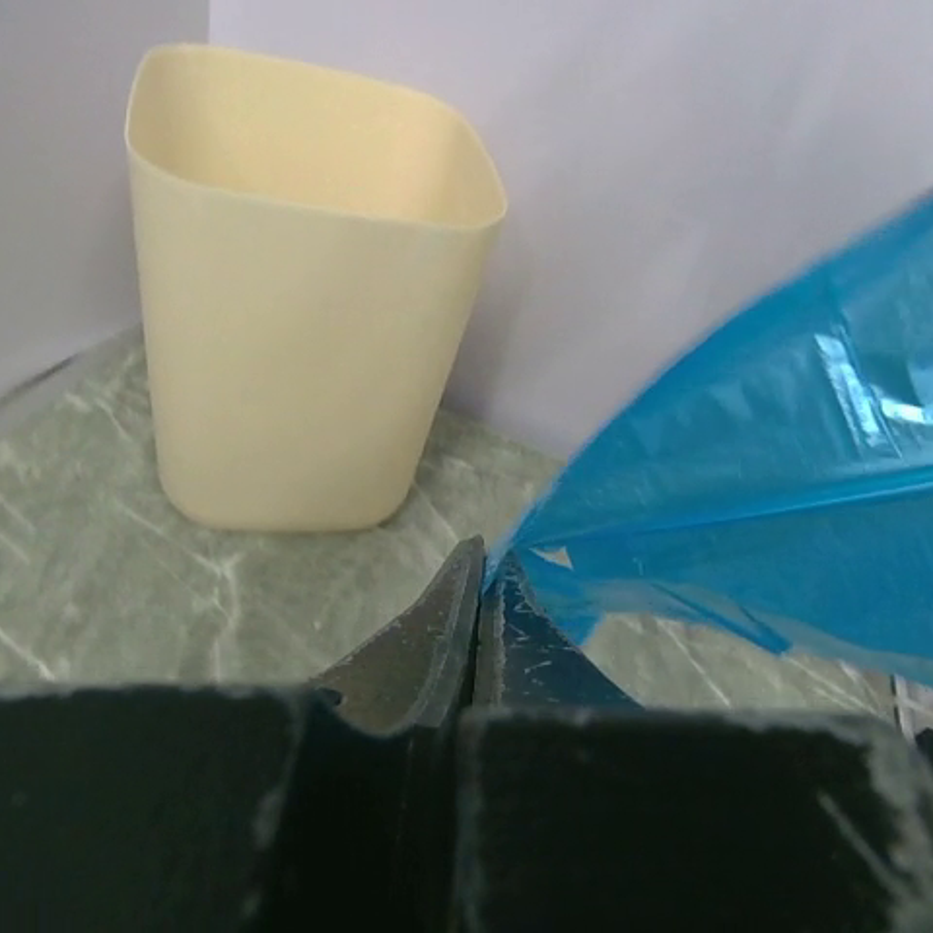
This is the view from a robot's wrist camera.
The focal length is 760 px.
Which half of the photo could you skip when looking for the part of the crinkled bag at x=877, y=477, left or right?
left
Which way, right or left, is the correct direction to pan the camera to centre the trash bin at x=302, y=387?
left
